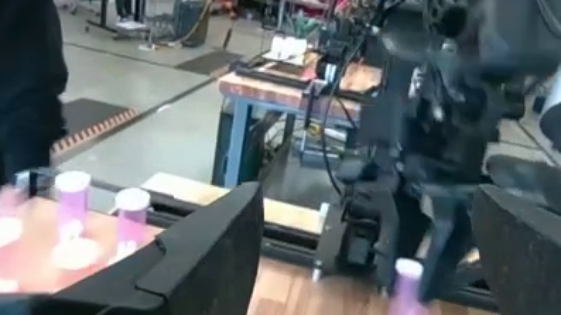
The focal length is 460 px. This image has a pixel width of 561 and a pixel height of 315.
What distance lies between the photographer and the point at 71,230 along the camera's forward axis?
1.496 ft

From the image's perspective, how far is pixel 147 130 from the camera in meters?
3.447

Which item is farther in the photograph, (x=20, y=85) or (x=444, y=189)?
(x=20, y=85)

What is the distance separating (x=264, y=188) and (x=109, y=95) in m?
2.032

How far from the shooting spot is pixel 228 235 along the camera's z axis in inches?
3.14

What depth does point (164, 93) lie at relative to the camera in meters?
4.302

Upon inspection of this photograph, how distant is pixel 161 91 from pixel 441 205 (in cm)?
419.5

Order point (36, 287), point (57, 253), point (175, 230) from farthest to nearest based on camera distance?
point (57, 253)
point (36, 287)
point (175, 230)

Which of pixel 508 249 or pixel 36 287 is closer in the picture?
pixel 508 249

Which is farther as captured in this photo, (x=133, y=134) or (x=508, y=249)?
(x=133, y=134)

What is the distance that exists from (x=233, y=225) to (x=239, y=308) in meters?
0.018

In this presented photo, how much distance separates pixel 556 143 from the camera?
7.374 ft

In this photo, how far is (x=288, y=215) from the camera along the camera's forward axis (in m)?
0.845

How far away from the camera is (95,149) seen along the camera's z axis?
3.048 metres

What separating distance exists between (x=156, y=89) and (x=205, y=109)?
587mm

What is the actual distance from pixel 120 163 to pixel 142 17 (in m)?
3.229

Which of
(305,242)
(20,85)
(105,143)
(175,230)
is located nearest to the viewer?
(175,230)

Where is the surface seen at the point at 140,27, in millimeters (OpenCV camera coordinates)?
(-1655, -1563, 5602)

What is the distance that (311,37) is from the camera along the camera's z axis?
2231mm

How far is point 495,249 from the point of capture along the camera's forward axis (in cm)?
9.1

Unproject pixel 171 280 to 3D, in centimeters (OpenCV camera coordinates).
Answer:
(-1.4, 1.6, 6.4)

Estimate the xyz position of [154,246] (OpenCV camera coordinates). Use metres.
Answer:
(-0.019, 0.014, 0.075)

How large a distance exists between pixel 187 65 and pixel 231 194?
530.9 centimetres
